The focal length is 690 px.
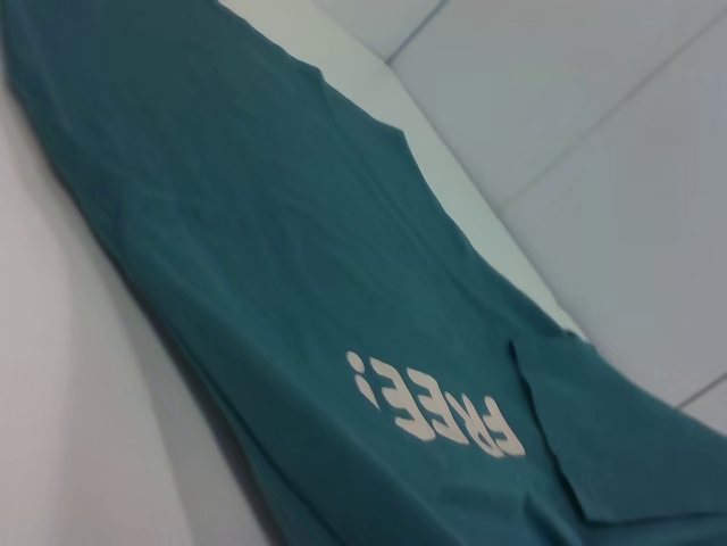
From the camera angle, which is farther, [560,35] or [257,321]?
[560,35]

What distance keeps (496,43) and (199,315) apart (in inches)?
39.89

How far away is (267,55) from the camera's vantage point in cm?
66.2

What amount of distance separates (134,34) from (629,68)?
0.794 meters

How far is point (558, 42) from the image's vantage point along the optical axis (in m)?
1.099

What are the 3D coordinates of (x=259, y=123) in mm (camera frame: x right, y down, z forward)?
(-73, -116, 523)

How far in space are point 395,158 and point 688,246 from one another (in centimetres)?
44.2

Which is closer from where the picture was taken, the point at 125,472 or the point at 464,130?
the point at 125,472

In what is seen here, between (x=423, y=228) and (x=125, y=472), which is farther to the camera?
(x=423, y=228)

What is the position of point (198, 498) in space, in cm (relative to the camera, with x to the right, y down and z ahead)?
(-5.3, 7.5, 23.6)

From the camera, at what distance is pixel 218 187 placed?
1.336 feet

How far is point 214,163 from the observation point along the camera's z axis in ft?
1.387

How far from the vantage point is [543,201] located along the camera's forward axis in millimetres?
1059

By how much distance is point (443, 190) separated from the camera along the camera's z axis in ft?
3.011

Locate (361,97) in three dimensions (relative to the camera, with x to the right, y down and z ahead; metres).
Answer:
(0.007, -0.235, 0.905)

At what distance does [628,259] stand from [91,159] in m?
0.815

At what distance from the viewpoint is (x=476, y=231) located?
89.8 cm

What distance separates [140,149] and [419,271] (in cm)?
26.9

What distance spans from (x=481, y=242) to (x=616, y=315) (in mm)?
234

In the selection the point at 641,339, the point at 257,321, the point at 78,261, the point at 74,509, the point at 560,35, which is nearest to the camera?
the point at 74,509

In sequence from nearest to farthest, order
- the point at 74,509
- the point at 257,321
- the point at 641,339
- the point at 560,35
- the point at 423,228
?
the point at 74,509, the point at 257,321, the point at 423,228, the point at 641,339, the point at 560,35

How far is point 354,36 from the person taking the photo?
119.3 cm

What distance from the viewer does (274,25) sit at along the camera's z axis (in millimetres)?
802
